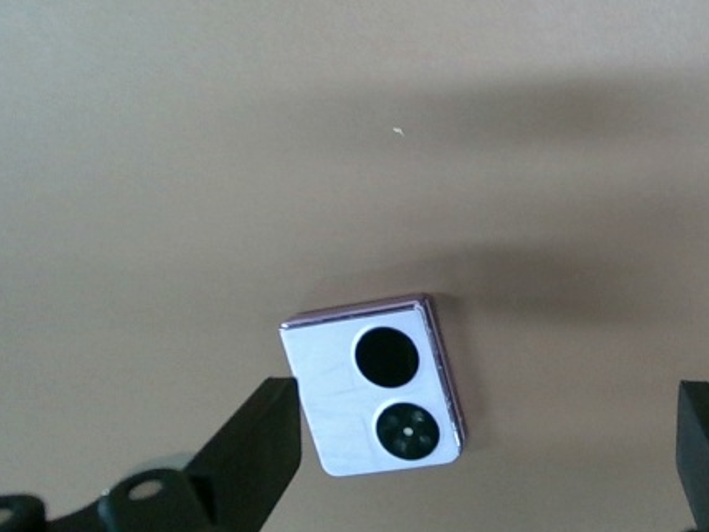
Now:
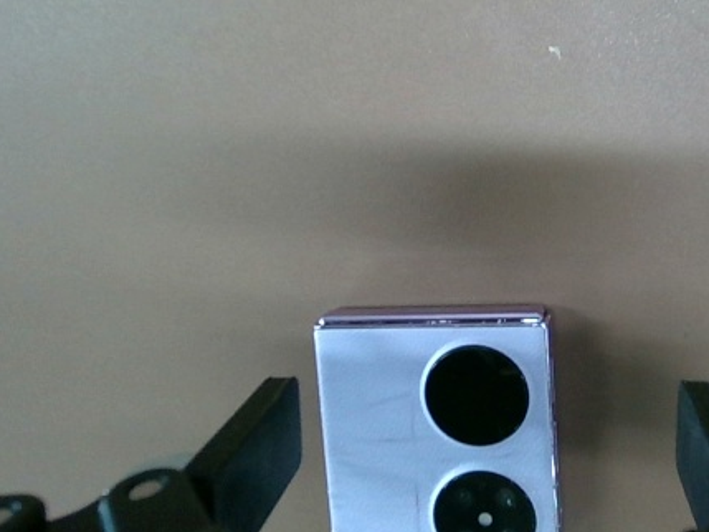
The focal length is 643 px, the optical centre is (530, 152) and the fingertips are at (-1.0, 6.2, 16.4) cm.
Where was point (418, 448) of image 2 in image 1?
[359, 394]
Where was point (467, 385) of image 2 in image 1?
[380, 351]
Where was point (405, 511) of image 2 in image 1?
[359, 434]
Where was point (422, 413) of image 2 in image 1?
[356, 373]
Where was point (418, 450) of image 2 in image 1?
[359, 395]
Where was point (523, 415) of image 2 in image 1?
[417, 364]
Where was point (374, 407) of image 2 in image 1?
[326, 373]
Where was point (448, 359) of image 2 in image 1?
[366, 337]
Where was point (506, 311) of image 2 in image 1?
[398, 301]
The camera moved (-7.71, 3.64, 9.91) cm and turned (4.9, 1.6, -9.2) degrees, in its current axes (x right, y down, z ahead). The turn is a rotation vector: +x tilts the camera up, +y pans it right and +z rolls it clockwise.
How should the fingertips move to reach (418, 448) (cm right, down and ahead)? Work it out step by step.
Same point in image 1: (359, 394)
Lens distortion: small
Without the rotation = (359, 394) rotated by (-4.9, -1.6, 9.2) degrees = (290, 427)
Parallax in x = 290 - 418 = -128 px
Pixels from centre = 290 - 530 = -240 px
Depth = (focal length * move right - pixels from centre * move ahead) / parallax = (643 * (-7.71) - (-240) * 9.91) / (-128) = (-4957.53 - (-2378.4)) / (-128) = -2579.13 / (-128) = 20.1 cm
Right of the camera = (x - centre x) * depth / focal length = (418 - 530) * 20.1 / 643 = -3.5 cm
Down from the camera = (y - centre y) * depth / focal length = (448 - 152) * 20.1 / 643 = 9.3 cm
From the fingertips = (right, down, depth) - fingertips = (-3.5, 9.3, 20.1) - (-1.0, 6.2, 16.4) = (-2.5, 3.1, 3.7) cm
If I closed now, would that point be between the fingertips? no
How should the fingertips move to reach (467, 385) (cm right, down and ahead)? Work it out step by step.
Same point in image 1: (380, 351)
Lens distortion: small
Without the rotation = (380, 351) rotated by (-4.9, -1.6, 9.2) degrees = (321, 385)
Parallax in x = 321 - 467 = -146 px
Pixels from centre = 321 - 530 = -209 px
Depth = (focal length * move right - pixels from centre * move ahead) / parallax = (643 * (-7.71) - (-209) * 9.91) / (-146) = (-4957.53 - (-2071.19)) / (-146) = -2886.34 / (-146) = 19.8 cm
Right of the camera = (x - centre x) * depth / focal length = (467 - 530) * 19.8 / 643 = -1.9 cm
Down from the camera = (y - centre y) * depth / focal length = (385 - 152) * 19.8 / 643 = 7.2 cm
From the fingertips = (right, down, depth) - fingertips = (-1.9, 7.2, 19.8) - (-1.0, 6.2, 16.4) = (-0.9, 1.0, 3.4) cm
If I closed now, would that point be between the fingertips? no
